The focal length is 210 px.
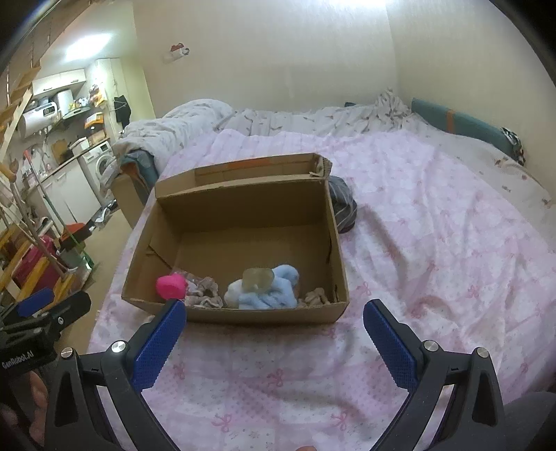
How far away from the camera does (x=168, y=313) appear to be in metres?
0.088

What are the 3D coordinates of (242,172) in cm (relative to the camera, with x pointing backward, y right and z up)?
(-46.6, -7.8, 15.5)

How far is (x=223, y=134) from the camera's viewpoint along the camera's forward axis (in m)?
0.849

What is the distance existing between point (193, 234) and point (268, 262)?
6.46 inches

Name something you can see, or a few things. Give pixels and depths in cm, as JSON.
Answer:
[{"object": "dark grey striped bundled garment", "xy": [342, 208], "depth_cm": 36.3}, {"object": "crumpled mauve-grey cloth", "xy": [205, 295], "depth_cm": 30.9}, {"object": "bright pink round soft ball", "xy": [169, 285], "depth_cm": 28.1}, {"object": "rumpled grey-white printed duvet", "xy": [278, 116], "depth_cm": 107.0}, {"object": "open brown cardboard box", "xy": [240, 314], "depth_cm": 21.7}]

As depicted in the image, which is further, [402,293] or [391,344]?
[402,293]

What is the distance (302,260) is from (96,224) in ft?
8.097

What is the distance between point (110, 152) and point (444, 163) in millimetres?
3462

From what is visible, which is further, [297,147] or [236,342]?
[297,147]

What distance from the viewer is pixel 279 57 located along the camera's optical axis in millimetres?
1186

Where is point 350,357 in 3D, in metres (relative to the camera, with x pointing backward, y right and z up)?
(-0.207, 0.084, -0.133)

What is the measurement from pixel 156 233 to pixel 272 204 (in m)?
0.198

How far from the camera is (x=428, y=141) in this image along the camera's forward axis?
734mm

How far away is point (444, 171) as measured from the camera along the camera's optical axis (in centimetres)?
51.2

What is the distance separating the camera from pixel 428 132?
2.777 ft

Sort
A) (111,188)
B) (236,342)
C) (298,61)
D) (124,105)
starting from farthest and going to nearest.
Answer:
(124,105) > (298,61) > (111,188) > (236,342)

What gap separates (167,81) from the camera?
123.8cm

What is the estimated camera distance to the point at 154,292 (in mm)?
294
